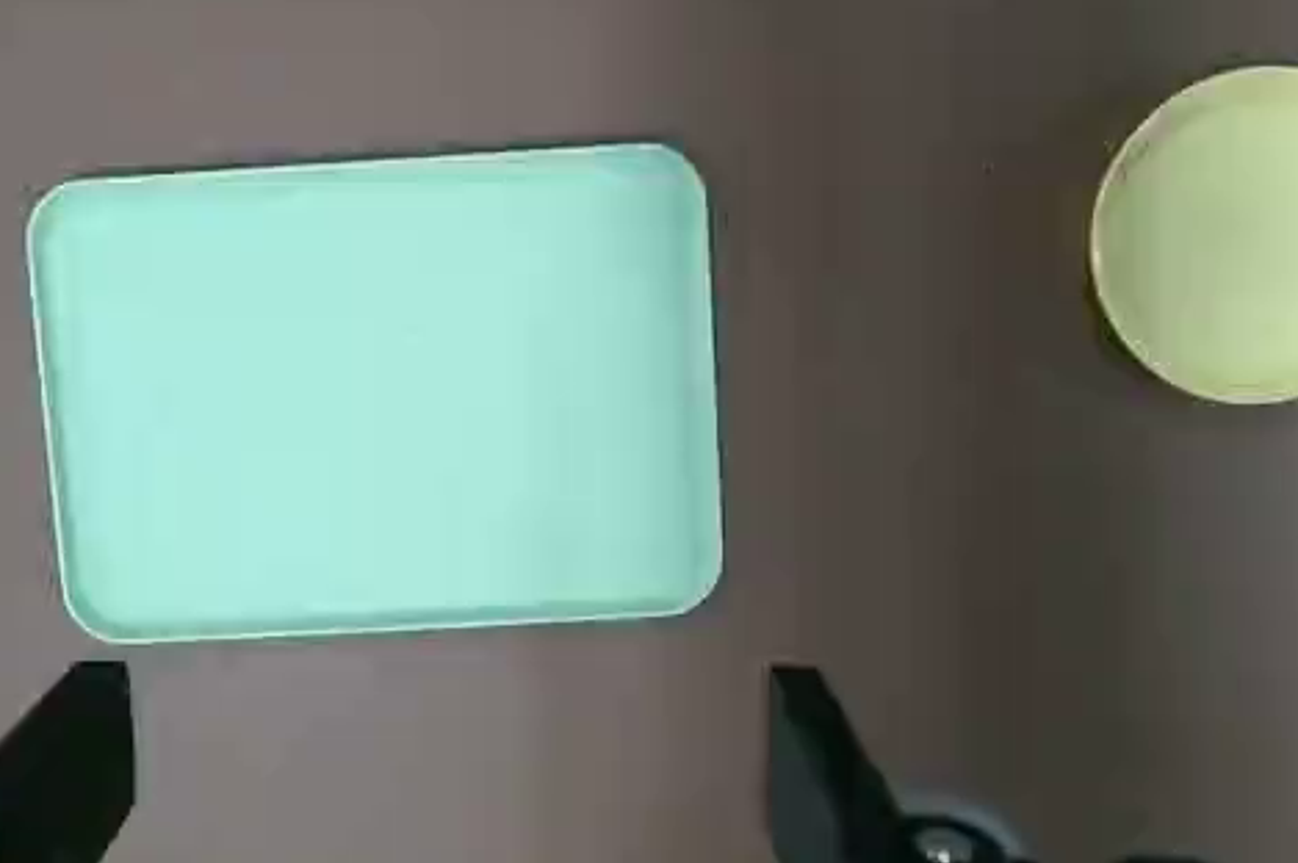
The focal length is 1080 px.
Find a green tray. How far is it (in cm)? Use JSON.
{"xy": [361, 394], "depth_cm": 61.7}
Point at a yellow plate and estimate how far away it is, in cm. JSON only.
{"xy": [1241, 222], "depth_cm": 59.8}
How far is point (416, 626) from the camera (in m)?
0.629
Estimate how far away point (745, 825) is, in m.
0.636
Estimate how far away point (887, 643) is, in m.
0.626
